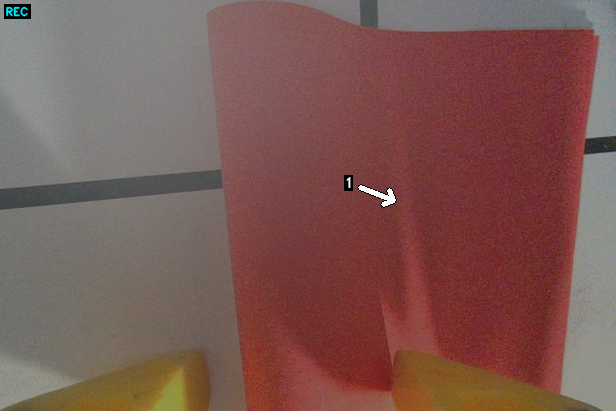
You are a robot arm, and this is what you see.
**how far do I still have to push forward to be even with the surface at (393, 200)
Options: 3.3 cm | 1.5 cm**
1.5 cm

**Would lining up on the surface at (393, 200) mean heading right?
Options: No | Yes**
Yes

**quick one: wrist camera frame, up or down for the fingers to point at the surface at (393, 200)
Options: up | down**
up

